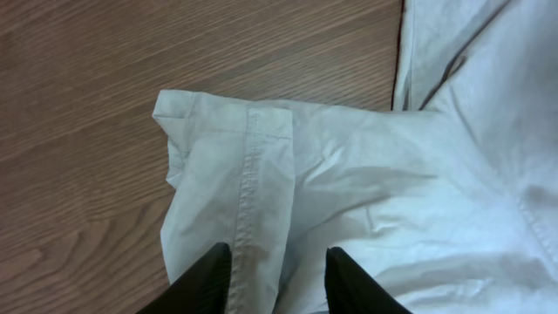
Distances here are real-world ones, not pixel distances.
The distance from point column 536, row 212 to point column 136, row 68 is 393 mm.
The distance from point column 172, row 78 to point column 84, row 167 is 116 mm.
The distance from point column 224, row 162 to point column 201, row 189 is 26 mm.
